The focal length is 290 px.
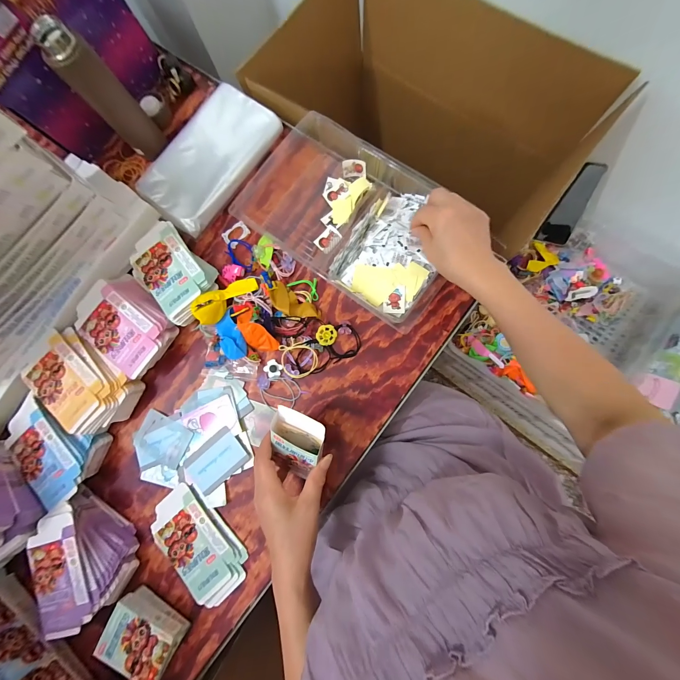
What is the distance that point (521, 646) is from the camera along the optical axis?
0.523 ft

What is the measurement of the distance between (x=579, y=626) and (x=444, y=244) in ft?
1.063

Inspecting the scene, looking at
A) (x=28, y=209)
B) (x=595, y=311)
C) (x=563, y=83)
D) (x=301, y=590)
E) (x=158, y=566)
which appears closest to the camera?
(x=301, y=590)

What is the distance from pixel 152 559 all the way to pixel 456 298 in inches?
23.79

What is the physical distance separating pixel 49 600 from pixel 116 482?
0.145 metres

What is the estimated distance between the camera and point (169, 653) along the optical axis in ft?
1.228

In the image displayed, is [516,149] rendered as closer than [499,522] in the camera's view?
No

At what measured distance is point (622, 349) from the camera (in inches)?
27.36

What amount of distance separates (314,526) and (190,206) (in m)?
0.509

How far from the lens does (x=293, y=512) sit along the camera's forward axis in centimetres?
31.9

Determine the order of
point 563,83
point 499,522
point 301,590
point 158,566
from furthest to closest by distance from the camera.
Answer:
point 563,83 → point 158,566 → point 301,590 → point 499,522

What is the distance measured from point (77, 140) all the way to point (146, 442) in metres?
0.536

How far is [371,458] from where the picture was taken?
464mm

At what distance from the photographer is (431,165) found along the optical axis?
71.3 centimetres

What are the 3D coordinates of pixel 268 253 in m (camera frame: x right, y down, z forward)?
(-0.116, -0.142, 0.466)

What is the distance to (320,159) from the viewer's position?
19.49 inches

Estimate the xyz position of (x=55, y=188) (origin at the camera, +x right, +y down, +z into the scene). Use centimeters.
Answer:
(-35.3, -18.8, 35.5)

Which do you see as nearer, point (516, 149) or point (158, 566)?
point (158, 566)

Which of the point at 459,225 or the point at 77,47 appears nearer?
the point at 459,225

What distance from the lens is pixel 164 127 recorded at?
0.526 meters

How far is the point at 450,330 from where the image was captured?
43.6cm

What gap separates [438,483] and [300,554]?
165 mm

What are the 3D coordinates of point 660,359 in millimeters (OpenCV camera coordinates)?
(686, 43, 613)
